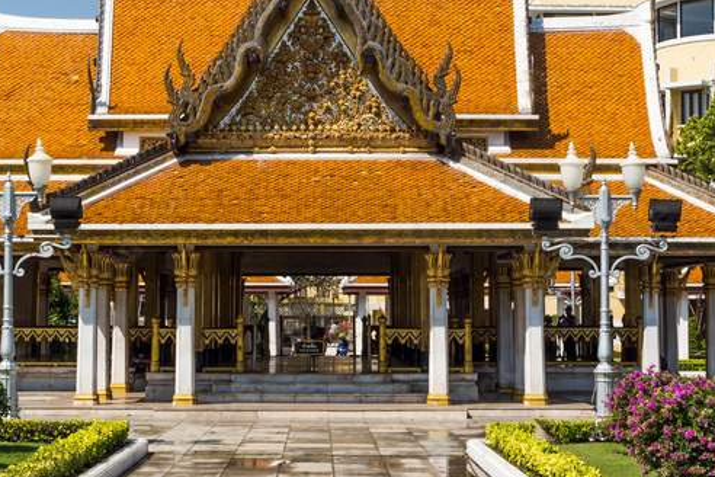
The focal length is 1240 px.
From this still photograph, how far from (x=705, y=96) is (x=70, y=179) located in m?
46.5

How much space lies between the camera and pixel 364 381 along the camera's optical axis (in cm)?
2454

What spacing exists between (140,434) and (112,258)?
5.95 meters

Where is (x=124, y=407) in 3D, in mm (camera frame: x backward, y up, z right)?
(-22763, -3107, -4288)

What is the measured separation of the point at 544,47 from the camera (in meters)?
31.1

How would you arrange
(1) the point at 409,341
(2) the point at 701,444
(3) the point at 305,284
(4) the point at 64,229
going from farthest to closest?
(3) the point at 305,284, (1) the point at 409,341, (4) the point at 64,229, (2) the point at 701,444

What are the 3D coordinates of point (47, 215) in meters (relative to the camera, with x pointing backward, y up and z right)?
(-22.37, 0.41, -5.65)

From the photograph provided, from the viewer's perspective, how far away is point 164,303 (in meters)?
32.6

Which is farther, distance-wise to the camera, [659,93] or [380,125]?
[659,93]

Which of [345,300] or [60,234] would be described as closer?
[60,234]

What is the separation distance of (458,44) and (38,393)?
12.7m

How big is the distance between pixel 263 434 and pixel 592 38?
1614 centimetres

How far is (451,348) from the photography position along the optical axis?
83.5 feet

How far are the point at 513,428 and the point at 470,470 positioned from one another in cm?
110

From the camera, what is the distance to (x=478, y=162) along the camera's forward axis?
964 inches

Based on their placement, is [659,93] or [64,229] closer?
[64,229]

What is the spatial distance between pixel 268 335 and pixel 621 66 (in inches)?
593

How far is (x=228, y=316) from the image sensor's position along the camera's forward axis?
2945cm

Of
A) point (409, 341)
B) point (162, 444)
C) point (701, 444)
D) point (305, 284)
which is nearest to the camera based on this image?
point (701, 444)

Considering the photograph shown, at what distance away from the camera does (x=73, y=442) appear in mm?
13416

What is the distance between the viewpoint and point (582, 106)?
29.4 metres

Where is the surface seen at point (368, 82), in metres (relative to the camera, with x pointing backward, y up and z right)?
(-24.88, 3.15, 0.22)

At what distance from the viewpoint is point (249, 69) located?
80.8ft
